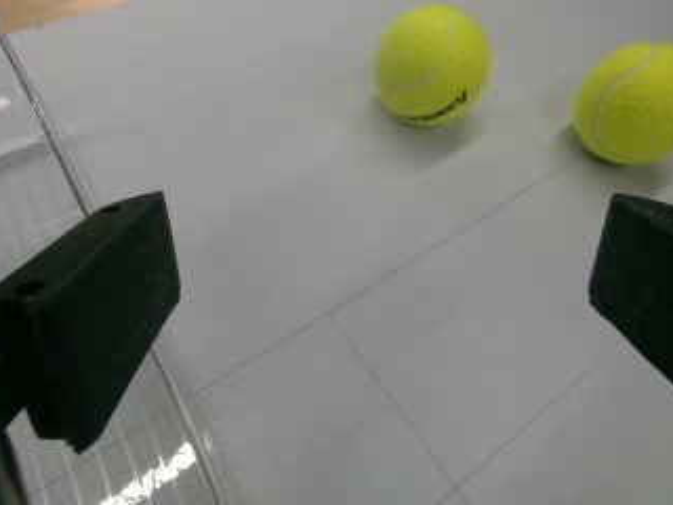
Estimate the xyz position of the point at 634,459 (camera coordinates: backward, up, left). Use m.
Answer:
(-0.187, -0.088, -0.126)

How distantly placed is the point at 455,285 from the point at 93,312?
185 millimetres

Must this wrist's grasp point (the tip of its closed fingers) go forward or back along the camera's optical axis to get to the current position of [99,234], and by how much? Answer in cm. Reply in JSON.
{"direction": "back", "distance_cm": 3.2}

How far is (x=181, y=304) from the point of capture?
218mm

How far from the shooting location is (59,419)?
0.066 metres

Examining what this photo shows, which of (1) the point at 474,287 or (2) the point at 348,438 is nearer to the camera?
(2) the point at 348,438

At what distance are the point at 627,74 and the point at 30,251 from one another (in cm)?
31.9

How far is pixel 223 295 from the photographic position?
22.1 centimetres

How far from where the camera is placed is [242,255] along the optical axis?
9.16 inches

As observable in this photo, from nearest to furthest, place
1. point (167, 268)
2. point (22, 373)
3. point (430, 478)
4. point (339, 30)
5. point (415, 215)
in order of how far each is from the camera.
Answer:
point (22, 373) → point (167, 268) → point (430, 478) → point (415, 215) → point (339, 30)

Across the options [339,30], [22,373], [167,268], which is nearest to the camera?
[22,373]

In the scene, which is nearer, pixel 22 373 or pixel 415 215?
pixel 22 373

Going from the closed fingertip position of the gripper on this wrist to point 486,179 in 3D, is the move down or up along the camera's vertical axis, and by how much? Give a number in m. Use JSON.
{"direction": "up", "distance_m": 0.038}

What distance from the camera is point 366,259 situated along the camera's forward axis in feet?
0.766

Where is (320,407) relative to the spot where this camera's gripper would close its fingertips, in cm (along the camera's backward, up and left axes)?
(-8.8, -7.1, 1.6)

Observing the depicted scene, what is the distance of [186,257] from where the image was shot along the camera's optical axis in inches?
9.11

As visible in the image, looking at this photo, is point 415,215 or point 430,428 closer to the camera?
point 430,428

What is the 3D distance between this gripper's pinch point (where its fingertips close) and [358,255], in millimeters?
127

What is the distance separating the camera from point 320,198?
254 millimetres

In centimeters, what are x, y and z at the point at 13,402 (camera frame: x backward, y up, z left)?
(-6.3, -2.0, 4.3)

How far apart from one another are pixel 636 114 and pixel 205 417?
257 millimetres

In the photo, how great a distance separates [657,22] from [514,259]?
11.10 inches

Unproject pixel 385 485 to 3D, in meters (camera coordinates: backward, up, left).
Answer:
(-0.180, -0.093, -0.020)

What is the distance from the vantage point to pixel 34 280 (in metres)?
0.064

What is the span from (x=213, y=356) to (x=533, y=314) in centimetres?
15.3

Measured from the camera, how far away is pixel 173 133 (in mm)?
278

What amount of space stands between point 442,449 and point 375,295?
75 millimetres
